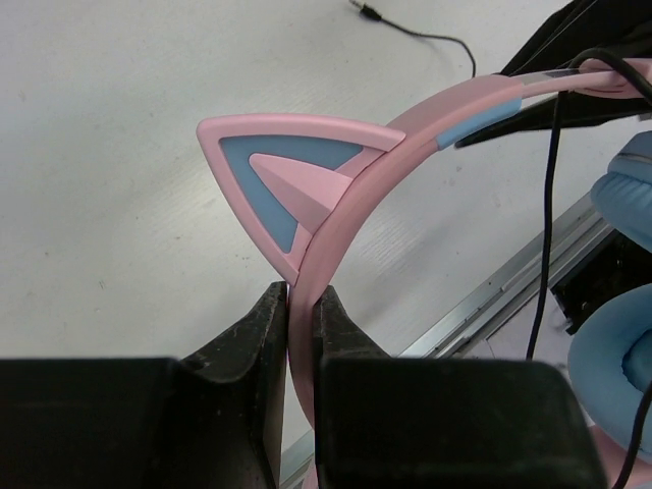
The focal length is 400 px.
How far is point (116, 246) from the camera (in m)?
0.310
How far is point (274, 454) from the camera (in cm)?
9.9
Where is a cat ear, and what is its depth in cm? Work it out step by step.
Location: (283, 168)
Edge pixels: (227, 117), (338, 201)
Span in pixels = √((338 − 227)² + (201 − 117)²) = 139 px
Actual span ≈ 3.6 cm
Distance = focal length × actual span / span in pixels = 400 × 3.6 / 139 = 10.4 cm
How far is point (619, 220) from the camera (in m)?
0.136
